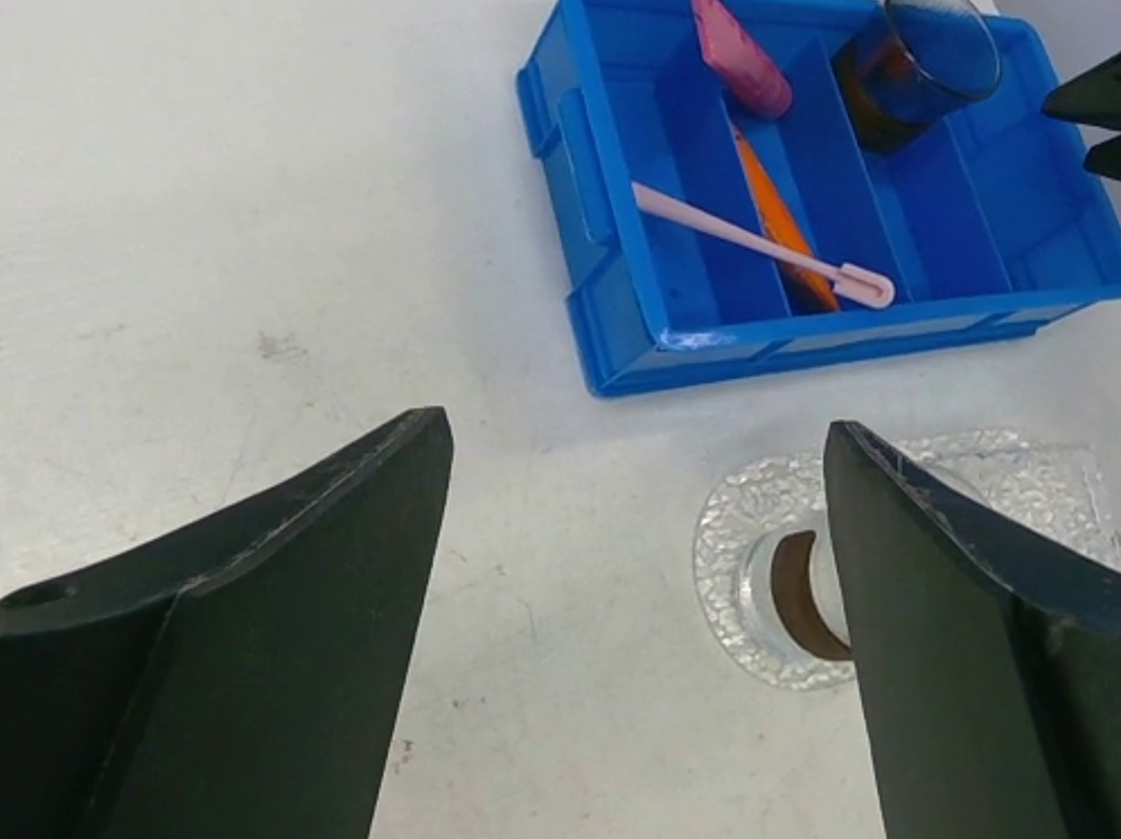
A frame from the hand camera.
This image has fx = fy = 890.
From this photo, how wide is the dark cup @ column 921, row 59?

approx. 90 mm

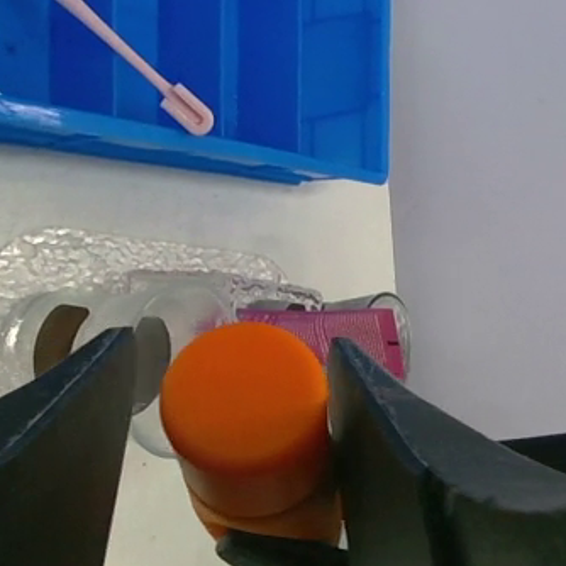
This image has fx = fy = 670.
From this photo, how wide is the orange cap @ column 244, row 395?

approx. 26 mm

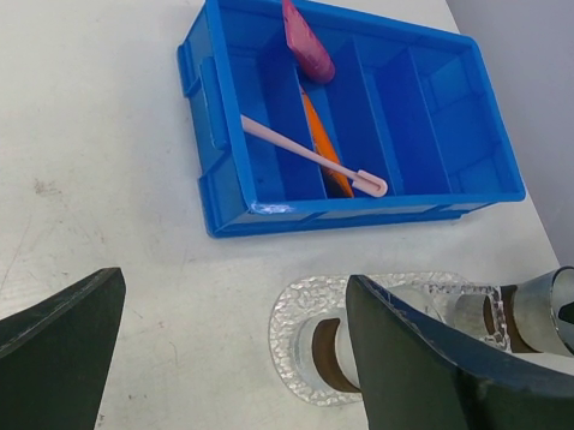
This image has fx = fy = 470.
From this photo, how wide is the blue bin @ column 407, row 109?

approx. 206 mm

